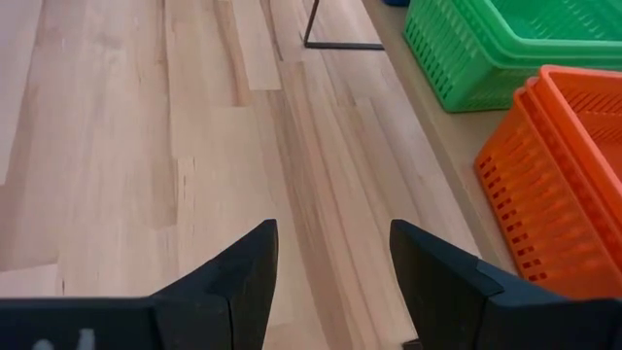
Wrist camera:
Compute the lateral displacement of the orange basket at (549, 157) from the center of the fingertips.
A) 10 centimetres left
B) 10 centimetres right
B) 10 centimetres right
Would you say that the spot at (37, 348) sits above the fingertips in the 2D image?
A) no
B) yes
A) no
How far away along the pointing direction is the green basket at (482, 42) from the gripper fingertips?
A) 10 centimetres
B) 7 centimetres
A) 10 centimetres
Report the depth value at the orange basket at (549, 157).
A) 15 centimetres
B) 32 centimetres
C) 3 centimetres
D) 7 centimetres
A) 15 centimetres
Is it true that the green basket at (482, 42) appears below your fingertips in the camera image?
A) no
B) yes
A) no
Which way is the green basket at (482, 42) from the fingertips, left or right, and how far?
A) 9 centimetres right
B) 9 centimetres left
A) 9 centimetres right
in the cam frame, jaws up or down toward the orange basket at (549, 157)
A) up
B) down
A) up
